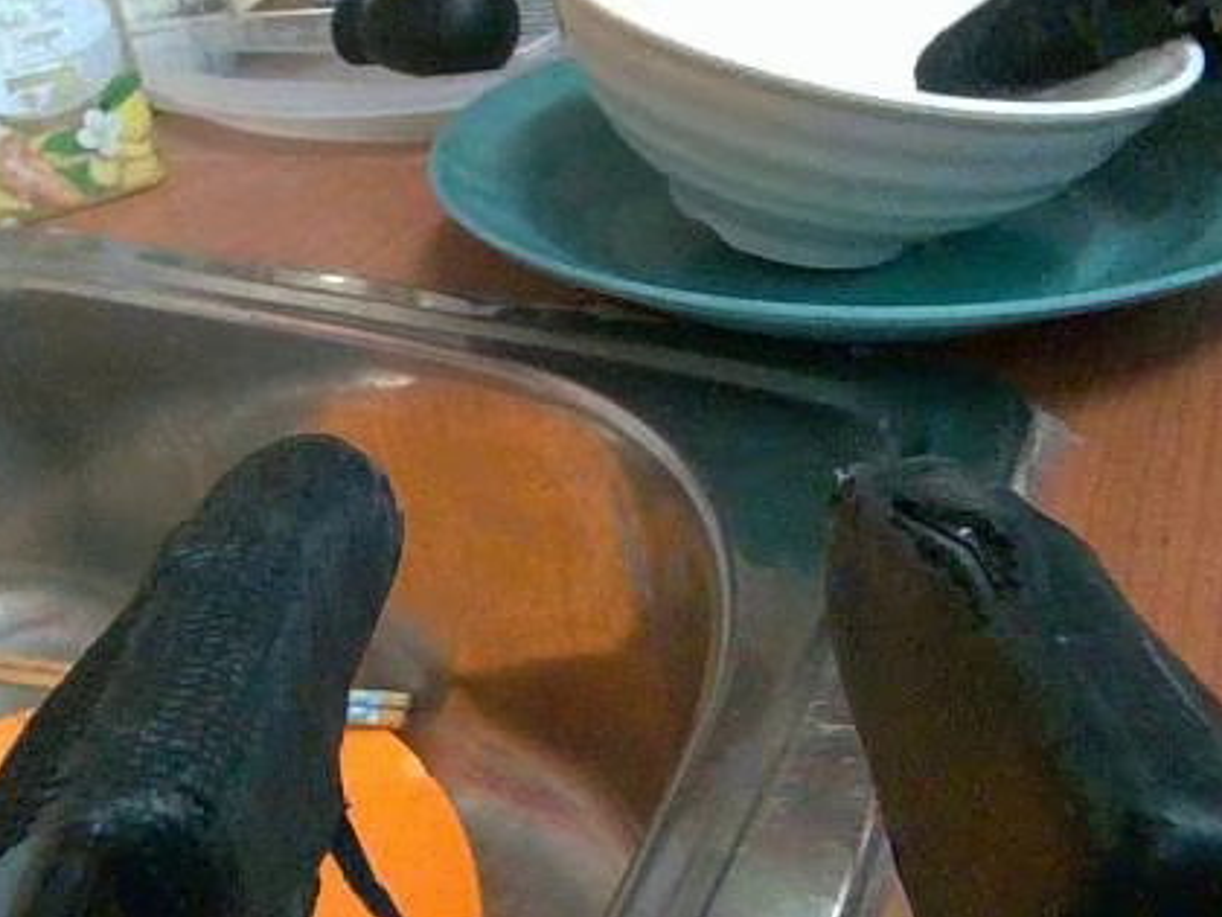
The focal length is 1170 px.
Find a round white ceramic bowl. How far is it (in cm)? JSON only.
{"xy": [752, 24], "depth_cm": 36.0}
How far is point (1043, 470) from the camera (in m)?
0.245
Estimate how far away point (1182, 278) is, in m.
0.232
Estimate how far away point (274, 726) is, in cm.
6.7
